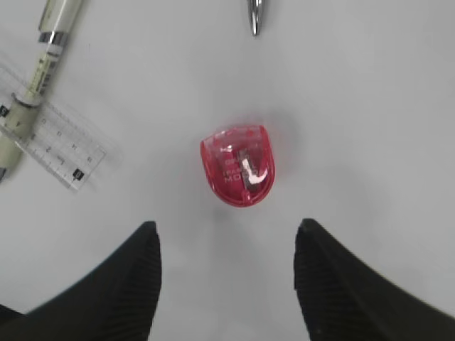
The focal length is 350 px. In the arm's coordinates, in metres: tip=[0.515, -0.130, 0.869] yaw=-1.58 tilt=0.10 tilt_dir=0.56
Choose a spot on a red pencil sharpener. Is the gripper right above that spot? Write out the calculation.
Red pencil sharpener: at (237, 156)
Spot straight below the gripper: (230, 166)
Error right in the picture ≈ 0.004 m
Error up in the picture ≈ 0.005 m
Picture right, in the arm's axes = (cos(yaw), sin(yaw)) = (cos(-1.58), sin(-1.58)) = (-0.009, -1.000)
Picture up, in the arm's axes = (-sin(yaw), cos(yaw)) = (1.000, -0.009)
Move = error right × picture right + error up × picture up = 0.004 × (-0.009, -1.000) + 0.005 × (1.000, -0.009) = (0.005, -0.004) m
Target = tip + move = (0.515, -0.130) + (0.005, -0.004) = (0.520, -0.134) m
Distance to move = √(0.005² + (-0.004)²) = 0.006 m
Lined up (within 0.02 m)? 0.006 < 0.02, so yes
